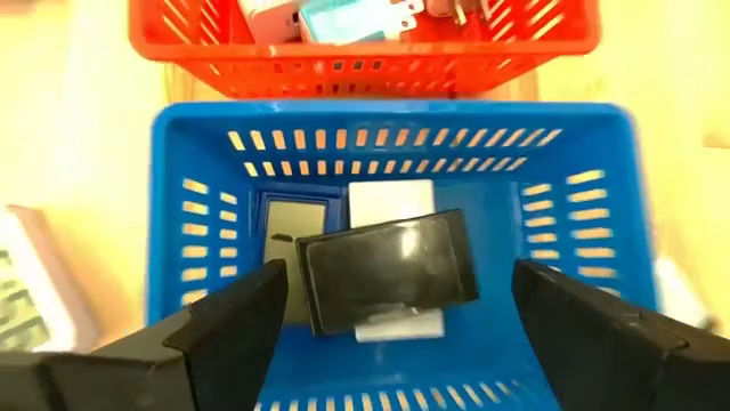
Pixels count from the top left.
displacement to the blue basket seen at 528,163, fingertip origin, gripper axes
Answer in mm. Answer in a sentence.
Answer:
Shift 60 millimeters right, 19 millimeters up and 62 millimeters forward.
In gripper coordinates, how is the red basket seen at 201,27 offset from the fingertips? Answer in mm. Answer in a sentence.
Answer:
That's 76 millimeters left, 73 millimeters up and 62 millimeters forward.
